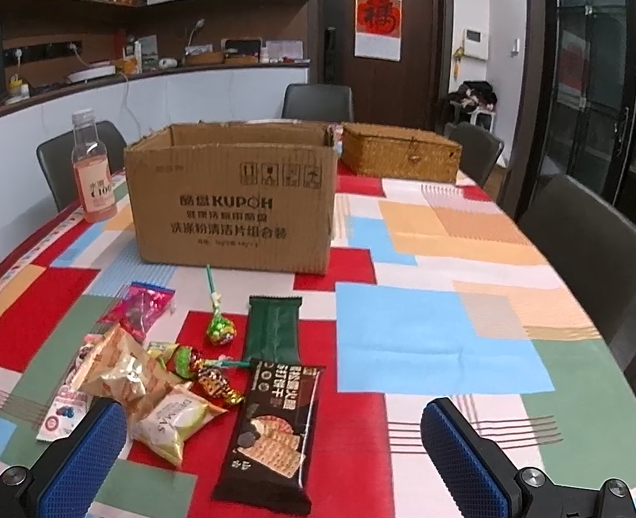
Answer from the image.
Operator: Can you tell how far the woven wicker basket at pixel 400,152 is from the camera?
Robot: That's 74.3 centimeters.
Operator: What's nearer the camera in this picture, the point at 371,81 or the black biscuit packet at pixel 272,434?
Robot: Going with the black biscuit packet at pixel 272,434.
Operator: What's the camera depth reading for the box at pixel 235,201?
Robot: Roughly 37.2 centimeters from the viewpoint.
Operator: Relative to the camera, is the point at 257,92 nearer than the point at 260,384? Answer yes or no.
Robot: No
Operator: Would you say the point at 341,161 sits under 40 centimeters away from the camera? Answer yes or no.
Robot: No
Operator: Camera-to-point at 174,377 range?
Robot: 26.2 centimeters from the camera.
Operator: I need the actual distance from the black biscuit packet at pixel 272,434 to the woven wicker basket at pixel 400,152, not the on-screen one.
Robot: I'd say 66.2 centimeters.
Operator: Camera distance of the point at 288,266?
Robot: Roughly 41.5 centimeters from the viewpoint.
